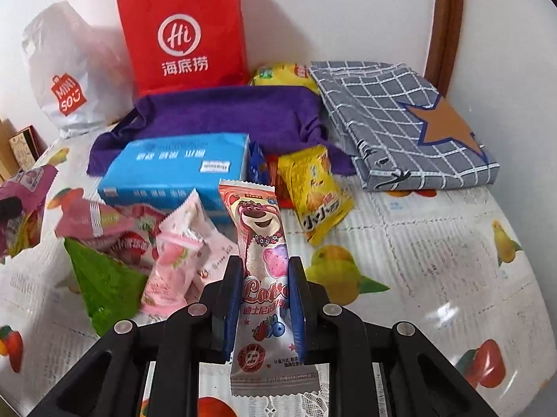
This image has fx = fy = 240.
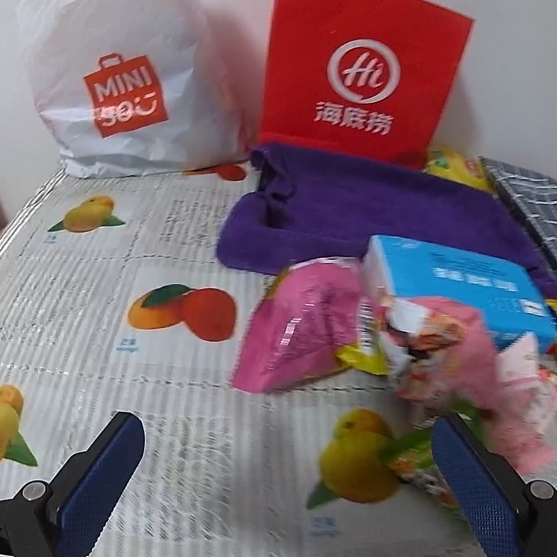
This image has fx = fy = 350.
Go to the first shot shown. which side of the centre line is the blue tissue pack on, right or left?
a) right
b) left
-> b
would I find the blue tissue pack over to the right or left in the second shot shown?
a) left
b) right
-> b
